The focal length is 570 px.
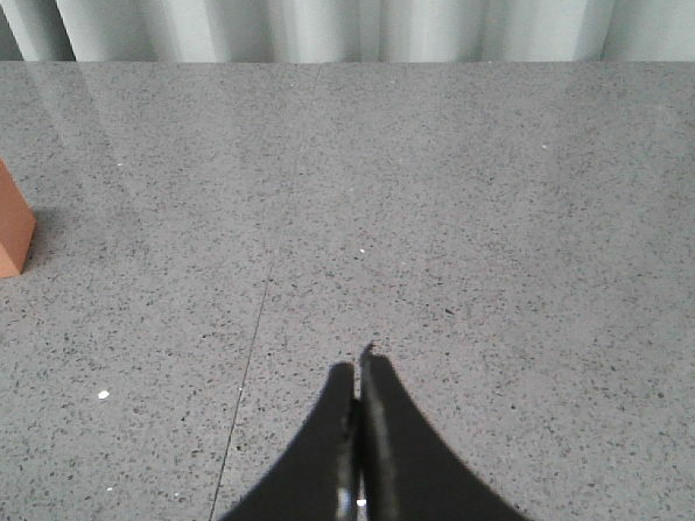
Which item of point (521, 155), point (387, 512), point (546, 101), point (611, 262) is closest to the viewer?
point (387, 512)

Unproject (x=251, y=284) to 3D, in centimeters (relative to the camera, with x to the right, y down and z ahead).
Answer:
(-6.6, 1.7, 39.5)

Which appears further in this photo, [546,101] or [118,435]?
[546,101]

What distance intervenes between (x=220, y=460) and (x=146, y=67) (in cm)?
48.8

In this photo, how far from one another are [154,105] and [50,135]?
0.099 meters

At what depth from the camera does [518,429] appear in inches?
12.32

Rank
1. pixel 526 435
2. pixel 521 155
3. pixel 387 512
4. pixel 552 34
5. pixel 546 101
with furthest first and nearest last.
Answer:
pixel 552 34
pixel 546 101
pixel 521 155
pixel 526 435
pixel 387 512

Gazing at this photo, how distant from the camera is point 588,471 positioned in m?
0.296

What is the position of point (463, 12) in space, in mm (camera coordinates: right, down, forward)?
(123, -263, 604)

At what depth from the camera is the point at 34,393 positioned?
33.9 cm

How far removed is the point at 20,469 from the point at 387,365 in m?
0.279

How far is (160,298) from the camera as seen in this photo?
1.274 ft

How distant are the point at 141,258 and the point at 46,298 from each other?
0.066 m

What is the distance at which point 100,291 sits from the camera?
0.396 meters

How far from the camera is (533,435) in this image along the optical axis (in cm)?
31.0

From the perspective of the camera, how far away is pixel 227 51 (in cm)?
64.3

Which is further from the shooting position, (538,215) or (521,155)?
(521,155)

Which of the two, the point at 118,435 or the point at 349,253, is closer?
the point at 118,435

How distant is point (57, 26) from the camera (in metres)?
0.659

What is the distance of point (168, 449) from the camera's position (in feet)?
1.021

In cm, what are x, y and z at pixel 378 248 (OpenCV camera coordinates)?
(2.3, -0.9, 41.7)

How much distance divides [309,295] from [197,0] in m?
0.386

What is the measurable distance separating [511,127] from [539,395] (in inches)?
11.27
